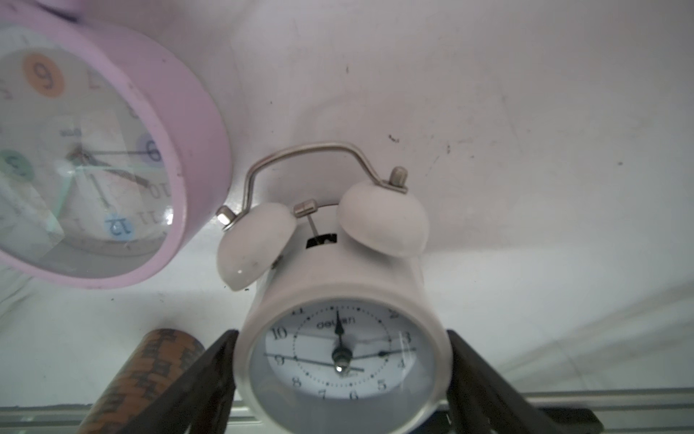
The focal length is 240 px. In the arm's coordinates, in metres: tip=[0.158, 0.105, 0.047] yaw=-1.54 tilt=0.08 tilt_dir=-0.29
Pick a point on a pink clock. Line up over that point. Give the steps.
Pink clock: pixel (116, 152)
Where the gripper would land: (340, 346)
Offset right in the picture ≈ -0.078 m
Offset up in the picture ≈ 0.068 m
Picture right, in the arm's axes = (cos(yaw), sin(yaw)) = (cos(-1.54), sin(-1.54)) = (0.031, -1.000)
Picture up, in the arm's axes = (-sin(yaw), cos(yaw)) = (1.000, 0.031)
Move = offset right × picture right + offset up × picture up = -0.078 × (0.031, -1.000) + 0.068 × (1.000, 0.031) = (0.066, 0.080) m
Target = tip + move = (0.158, 0.105) + (0.066, 0.080) = (0.224, 0.185) m
Distance to move = √(0.066² + 0.080²) = 0.104 m
Already lined up (within 0.02 m)? 0.104 ≥ 0.02, so no
